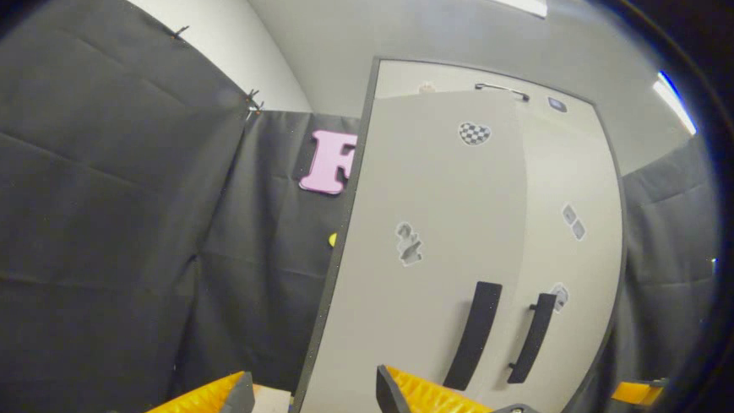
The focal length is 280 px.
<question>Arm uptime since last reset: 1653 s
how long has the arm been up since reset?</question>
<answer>It has been up for 1653 s.</answer>
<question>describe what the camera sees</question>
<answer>A pale cabinet with stickers on its front stands before black fabric curtains, with a pink letter F hanging behind it and orange gripper fingers at the bottom edge.</answer>
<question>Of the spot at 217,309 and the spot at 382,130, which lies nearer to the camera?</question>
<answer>spot at 382,130</answer>
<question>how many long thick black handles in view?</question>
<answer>two</answer>
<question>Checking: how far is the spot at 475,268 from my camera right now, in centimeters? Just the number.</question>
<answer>40</answer>
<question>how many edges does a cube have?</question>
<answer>12 edges</answer>
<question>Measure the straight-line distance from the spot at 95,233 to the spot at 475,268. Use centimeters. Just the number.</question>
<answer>98</answer>
